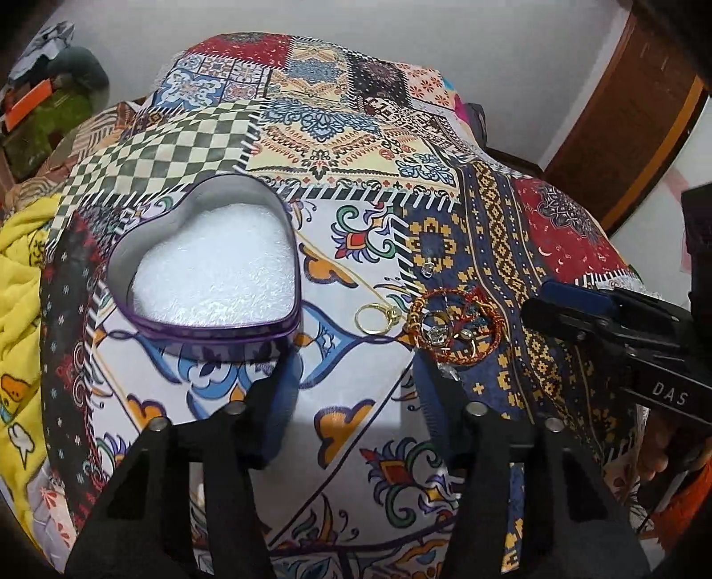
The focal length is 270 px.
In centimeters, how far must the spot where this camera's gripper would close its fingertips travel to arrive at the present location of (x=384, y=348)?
1.8

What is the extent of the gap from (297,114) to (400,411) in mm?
235

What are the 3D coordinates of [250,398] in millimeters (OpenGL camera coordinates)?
(-36, -37, -81)

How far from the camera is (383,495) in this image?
0.304 feet

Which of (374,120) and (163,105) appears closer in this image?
(374,120)

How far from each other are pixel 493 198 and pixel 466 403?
20.5 cm

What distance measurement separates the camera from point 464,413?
0.074 metres

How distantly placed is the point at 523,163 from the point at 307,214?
2217mm

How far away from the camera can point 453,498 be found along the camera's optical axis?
0.098 metres

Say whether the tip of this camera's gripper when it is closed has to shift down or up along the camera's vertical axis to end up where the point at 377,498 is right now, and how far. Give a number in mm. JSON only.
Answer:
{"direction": "down", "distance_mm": 55}

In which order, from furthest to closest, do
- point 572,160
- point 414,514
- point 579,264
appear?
1. point 572,160
2. point 579,264
3. point 414,514

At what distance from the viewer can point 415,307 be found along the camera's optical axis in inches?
6.26

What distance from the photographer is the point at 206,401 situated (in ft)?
0.323

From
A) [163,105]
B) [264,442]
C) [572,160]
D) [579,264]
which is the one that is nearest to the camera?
[264,442]

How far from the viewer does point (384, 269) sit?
17.0cm

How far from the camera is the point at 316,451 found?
0.099m

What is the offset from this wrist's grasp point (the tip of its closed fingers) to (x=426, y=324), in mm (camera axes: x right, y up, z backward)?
(41, 13, -25)

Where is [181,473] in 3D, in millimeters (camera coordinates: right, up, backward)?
(-50, -53, -52)

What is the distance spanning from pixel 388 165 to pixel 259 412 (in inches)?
7.39

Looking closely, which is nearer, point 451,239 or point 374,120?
point 451,239

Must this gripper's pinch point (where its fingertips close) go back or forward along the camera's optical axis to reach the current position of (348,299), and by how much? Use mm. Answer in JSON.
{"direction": "forward", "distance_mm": 20}

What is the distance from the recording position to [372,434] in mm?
113

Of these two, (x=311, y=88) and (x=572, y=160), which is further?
(x=572, y=160)

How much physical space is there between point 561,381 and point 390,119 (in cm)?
51.2

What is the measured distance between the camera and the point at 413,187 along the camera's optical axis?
0.192 m

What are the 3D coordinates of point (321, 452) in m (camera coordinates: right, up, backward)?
(-0.015, -0.070, -0.100)

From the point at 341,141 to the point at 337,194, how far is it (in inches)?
2.24
